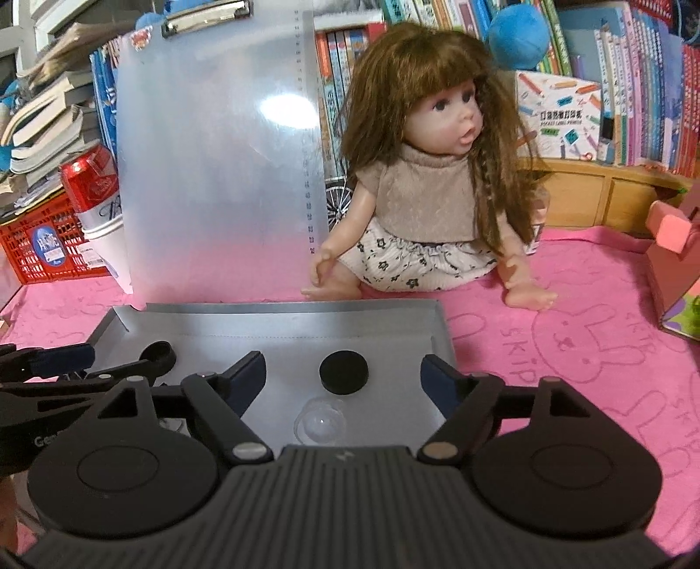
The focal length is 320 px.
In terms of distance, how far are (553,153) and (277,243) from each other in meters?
0.316

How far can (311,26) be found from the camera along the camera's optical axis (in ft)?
0.810

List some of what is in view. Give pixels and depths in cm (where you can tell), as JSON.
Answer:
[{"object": "pink box", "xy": [674, 271]}, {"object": "doll", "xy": [431, 183], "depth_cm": 25.1}, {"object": "tray", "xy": [285, 317], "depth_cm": 24.4}, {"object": "clear plastic dome", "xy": [320, 423]}, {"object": "black disc", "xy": [344, 373], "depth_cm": 21.6}]

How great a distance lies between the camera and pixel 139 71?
0.251 m

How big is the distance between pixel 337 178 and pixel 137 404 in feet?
0.926

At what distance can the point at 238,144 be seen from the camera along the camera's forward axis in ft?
0.934

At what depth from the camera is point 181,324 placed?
0.850 ft

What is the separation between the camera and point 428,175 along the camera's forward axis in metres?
0.248

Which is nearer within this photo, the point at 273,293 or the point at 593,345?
the point at 593,345

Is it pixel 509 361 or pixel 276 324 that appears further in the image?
pixel 276 324

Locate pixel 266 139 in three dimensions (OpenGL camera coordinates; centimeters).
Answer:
(-7.5, 13.1, -28.3)

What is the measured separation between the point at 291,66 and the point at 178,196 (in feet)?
0.563

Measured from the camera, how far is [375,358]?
0.738ft

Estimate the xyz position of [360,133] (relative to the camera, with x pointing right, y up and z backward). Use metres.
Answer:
(0.011, 0.114, -0.240)

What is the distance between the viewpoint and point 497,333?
234mm

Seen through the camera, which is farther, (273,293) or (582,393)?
(273,293)

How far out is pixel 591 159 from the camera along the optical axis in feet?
0.945

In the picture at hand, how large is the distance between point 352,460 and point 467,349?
0.196m
